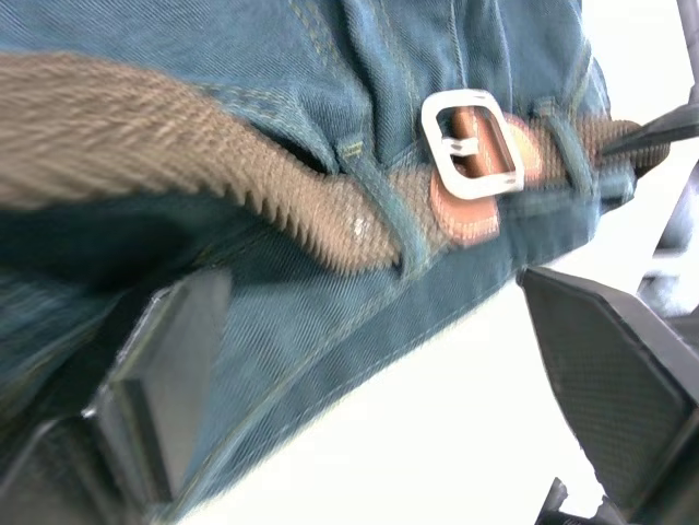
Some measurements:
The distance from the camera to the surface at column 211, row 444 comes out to 9.7 centimeters.
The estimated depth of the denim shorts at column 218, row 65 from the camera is 10.8 centimeters.
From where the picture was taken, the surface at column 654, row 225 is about 34.7 centimeters away.
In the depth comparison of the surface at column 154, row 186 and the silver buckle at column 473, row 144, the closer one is the surface at column 154, row 186.
